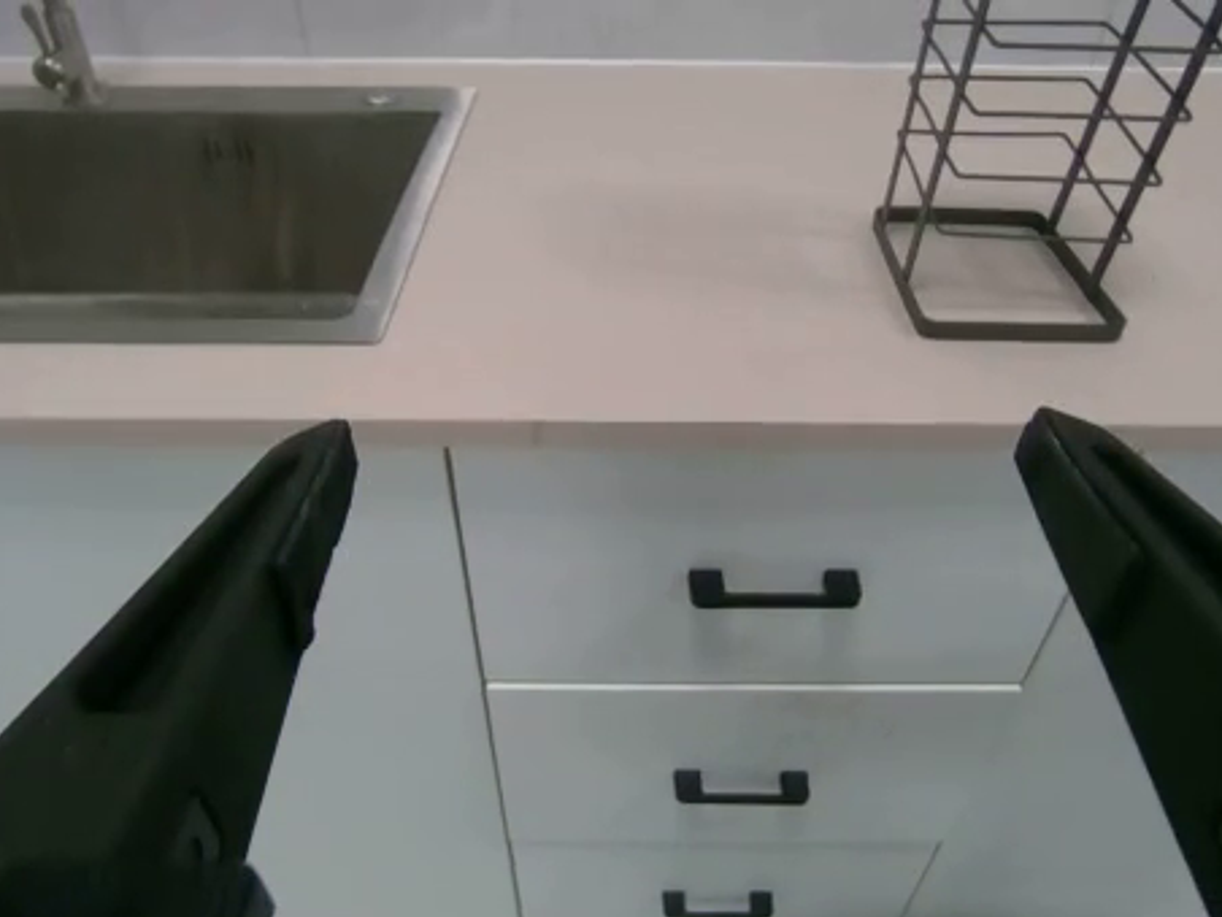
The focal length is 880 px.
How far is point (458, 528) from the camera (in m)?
0.484
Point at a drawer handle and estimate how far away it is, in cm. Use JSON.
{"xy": [790, 796], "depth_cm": 67.4}
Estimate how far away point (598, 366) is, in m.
0.450
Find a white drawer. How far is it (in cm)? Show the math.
Location: (888, 747)
Opposite edges: (498, 763), (982, 766)
Apparent size = √((982 − 498)² + (766 − 763)²) = 484 px
Real size ≈ 36.6 cm
Distance from the camera = focal length × real size ÷ apparent size = 880 × 36.6 ÷ 484 = 66.5 cm
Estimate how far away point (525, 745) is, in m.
0.647
